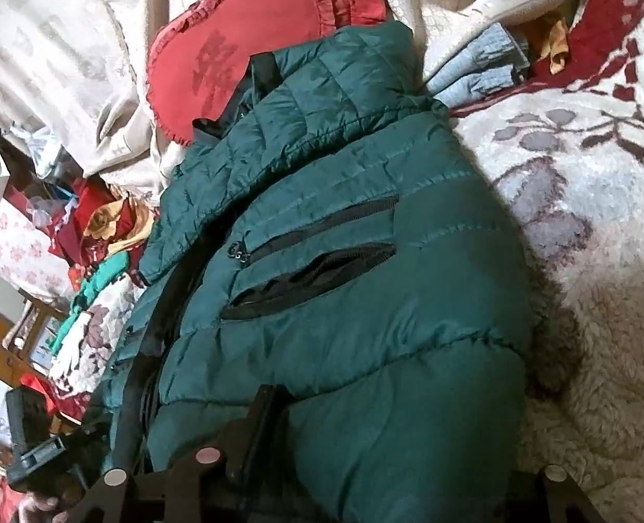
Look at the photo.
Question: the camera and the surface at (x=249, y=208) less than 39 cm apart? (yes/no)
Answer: yes

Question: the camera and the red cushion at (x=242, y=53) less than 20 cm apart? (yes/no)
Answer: no

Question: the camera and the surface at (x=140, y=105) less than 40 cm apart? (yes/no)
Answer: no

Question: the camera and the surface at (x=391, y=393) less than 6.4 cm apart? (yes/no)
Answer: no

